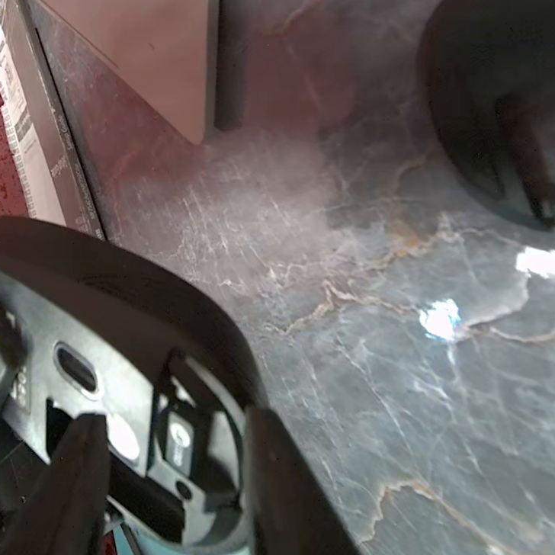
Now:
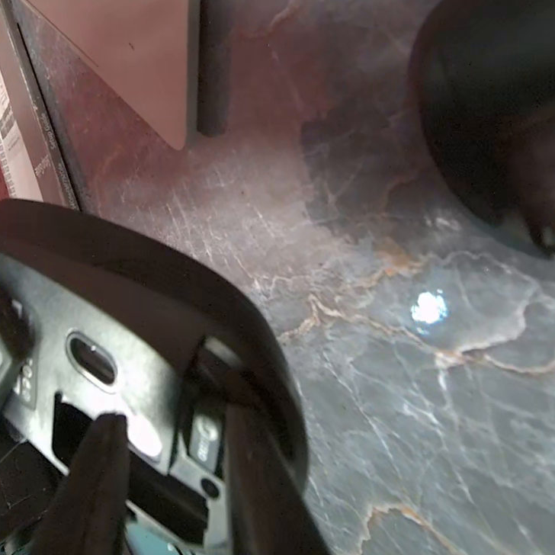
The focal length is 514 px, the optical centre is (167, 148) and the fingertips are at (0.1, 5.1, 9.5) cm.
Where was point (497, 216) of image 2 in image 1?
[501, 193]
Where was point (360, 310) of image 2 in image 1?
[373, 292]
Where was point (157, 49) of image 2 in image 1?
[176, 48]
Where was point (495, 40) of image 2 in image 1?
[495, 29]
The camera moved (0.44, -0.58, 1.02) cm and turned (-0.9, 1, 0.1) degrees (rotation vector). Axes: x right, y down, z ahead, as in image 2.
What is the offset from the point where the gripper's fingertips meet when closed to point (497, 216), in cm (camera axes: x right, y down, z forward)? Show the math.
Same point in image 1: (501, 193)
Lens distortion: small
With the camera's turn undone = (501, 193) rotated by (0.9, -1, -0.1) degrees = (488, 184)
Parallax in y = 184 - 216 = -32 px
Pixels from centre = 184 - 148 = 36 px
Depth = (focal length × move down - pixels from centre × move ahead) / parallax = (514 × (-0.58) - 36 × 1.02) / (-32) = (-298.12 - 36.72) / (-32) = -334.84 / (-32) = 10.5 cm
Right of the camera = (x - centre x) × depth / focal length = (497 - 167) × 10.5 / 514 = 6.7 cm
Down from the camera = (y - centre y) × depth / focal length = (216 - 148) × 10.5 / 514 = 1.4 cm
From the fingertips = (right, down, depth) - fingertips = (6.7, 1.4, 10.5) - (0.1, 5.1, 9.5) = (6.6, -3.7, 1.0) cm
Between the fingers? no
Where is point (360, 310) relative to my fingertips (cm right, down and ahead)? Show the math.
Same point in image 1: (373, 292)
Lens distortion: small
With the camera's turn undone = (373, 292) rotated by (0.9, -1, -0.1) degrees = (362, 282)
Parallax in y = 282 - 310 = -28 px
Pixels from centre = 282 - 148 = 134 px
Depth = (focal length × move down - pixels from centre × move ahead) / parallax = (514 × (-0.58) - 134 × 1.02) / (-28) = (-298.12 - 136.68) / (-28) = -434.8 / (-28) = 15.5 cm
Right of the camera ≈ 5.8 cm
Down from the camera ≈ 4.6 cm
From the fingertips = (right, down, depth) - fingertips = (5.8, 4.6, 15.5) - (0.1, 5.1, 9.5) = (5.7, -0.5, 6.0) cm
Between the fingers? no
